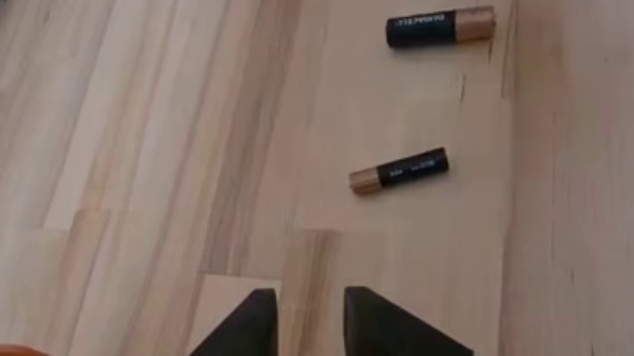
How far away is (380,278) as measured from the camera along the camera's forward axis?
237 mm

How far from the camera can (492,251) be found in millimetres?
228

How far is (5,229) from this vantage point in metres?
0.321

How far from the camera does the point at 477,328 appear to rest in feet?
0.712

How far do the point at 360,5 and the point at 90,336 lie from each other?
0.226 metres

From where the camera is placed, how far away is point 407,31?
274 millimetres

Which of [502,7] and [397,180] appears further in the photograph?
[502,7]

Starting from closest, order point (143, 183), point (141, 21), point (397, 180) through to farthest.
1. point (397, 180)
2. point (143, 183)
3. point (141, 21)

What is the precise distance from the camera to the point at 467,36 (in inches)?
10.60

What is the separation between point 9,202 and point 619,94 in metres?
0.336

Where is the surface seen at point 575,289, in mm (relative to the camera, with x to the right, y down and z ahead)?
(95, 42, 213)

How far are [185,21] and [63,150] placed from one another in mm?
112

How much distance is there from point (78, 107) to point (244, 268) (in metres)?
0.173

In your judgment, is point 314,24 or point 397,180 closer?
point 397,180

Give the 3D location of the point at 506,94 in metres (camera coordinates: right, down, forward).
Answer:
(0.082, -0.036, 0.257)

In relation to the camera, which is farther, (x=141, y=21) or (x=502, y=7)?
(x=141, y=21)

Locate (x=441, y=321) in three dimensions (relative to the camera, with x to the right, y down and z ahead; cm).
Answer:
(4.9, 5.7, 22.2)

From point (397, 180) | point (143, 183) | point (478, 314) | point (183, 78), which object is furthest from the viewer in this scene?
point (183, 78)

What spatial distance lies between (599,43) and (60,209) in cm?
29.0

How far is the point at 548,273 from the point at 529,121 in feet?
0.221

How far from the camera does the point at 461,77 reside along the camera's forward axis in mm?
267

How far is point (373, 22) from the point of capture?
11.71 inches

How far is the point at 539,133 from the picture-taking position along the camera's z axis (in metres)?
0.244
